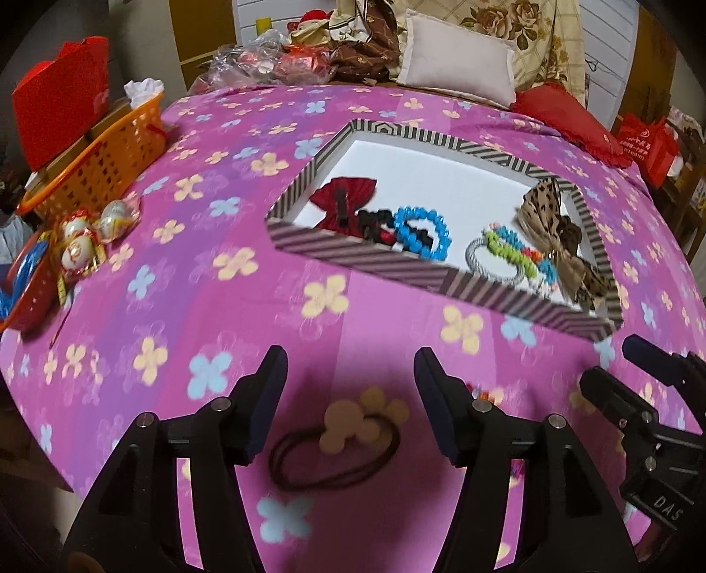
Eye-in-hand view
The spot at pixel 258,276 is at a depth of 219mm.
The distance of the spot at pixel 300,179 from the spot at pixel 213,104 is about 513mm.
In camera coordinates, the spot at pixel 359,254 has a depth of 198mm.
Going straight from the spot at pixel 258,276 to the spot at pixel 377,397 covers 135mm.
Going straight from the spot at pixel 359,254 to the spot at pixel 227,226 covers 149mm.
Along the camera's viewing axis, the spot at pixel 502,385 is 164mm out.
